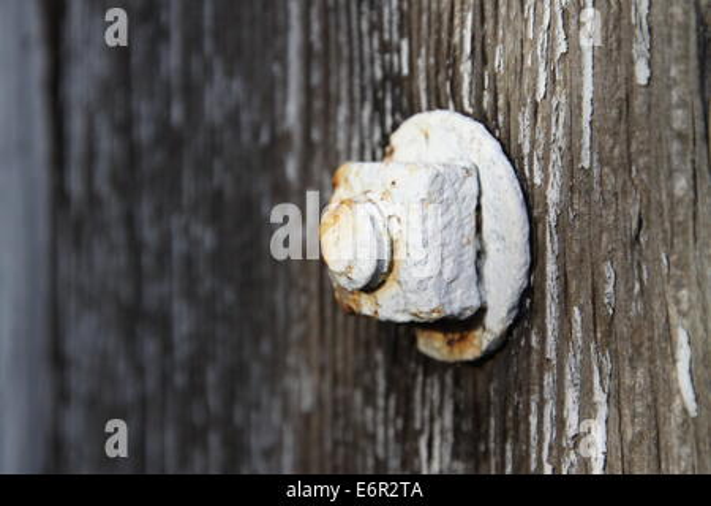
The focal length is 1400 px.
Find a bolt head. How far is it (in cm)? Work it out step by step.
Location: (356, 244)
Endpoints: (348, 200), (364, 290)
Apparent span = √((364 − 348)² + (290 − 200)²) = 91 px
Physical span ≈ 1.6 cm
Distance from the camera = focal length × physical span / apparent span = 1400 × 1.6 / 91 = 24.6 cm
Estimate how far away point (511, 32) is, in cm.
24.9
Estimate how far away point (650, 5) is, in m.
0.230
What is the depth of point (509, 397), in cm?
25.6
